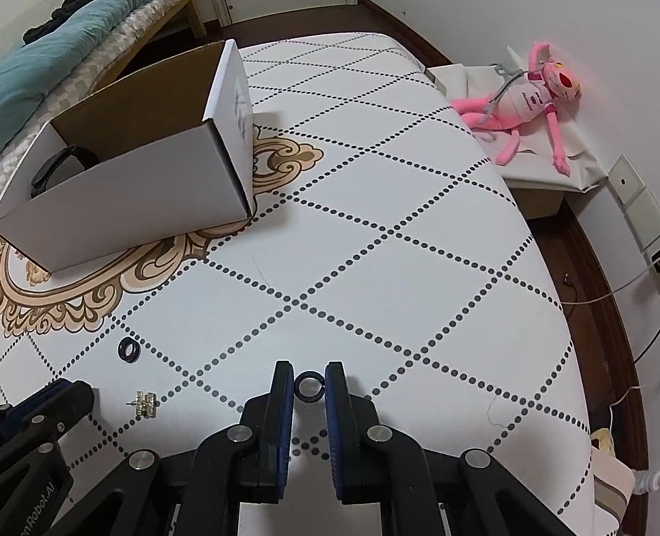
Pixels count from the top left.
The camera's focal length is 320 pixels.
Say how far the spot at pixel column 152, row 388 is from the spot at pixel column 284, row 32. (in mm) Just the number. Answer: 1814
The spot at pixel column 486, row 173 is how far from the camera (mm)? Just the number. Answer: 183
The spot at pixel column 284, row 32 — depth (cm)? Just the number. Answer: 136.3
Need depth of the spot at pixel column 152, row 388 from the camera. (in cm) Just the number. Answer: 13.3
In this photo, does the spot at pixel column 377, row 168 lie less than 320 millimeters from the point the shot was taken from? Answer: Yes.
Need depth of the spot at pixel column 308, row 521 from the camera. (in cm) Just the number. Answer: 10.1
